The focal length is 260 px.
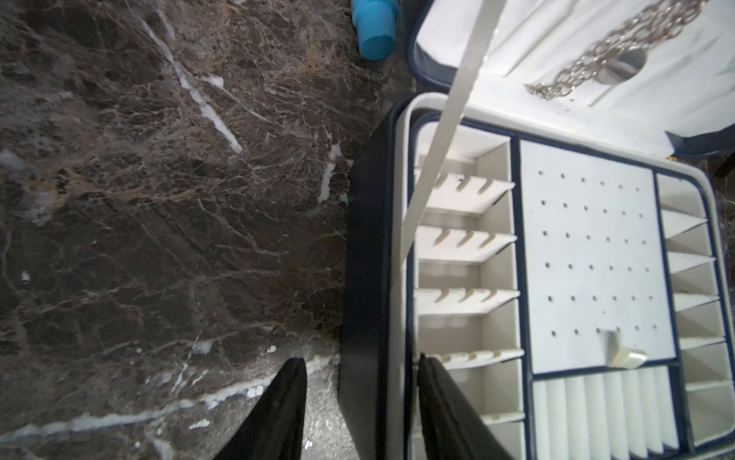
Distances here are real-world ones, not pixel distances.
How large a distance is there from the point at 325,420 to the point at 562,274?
0.146 metres

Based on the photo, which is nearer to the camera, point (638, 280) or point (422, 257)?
point (422, 257)

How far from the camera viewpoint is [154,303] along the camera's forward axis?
0.426ft

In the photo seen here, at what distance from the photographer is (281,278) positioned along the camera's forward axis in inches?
5.90

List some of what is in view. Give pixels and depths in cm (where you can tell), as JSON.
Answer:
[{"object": "silvery jewelry chain", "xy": [596, 64]}, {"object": "white ribbon", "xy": [445, 139], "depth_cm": 7.9}]

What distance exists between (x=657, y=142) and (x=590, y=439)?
176mm

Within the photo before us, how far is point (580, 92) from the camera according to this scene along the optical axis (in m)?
0.140

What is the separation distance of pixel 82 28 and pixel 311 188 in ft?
0.462

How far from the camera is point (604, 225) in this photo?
0.449 feet

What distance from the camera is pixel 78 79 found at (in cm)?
13.2

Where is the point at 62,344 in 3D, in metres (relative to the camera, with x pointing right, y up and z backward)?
(-0.137, -0.052, -0.118)

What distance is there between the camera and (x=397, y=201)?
0.098 m

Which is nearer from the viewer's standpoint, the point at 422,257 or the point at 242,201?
the point at 422,257

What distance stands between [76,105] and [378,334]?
0.182m

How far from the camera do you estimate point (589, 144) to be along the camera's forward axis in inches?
5.71

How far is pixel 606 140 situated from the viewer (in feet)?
0.495

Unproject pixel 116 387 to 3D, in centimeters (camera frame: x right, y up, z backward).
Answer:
(-11.6, -7.3, -12.2)
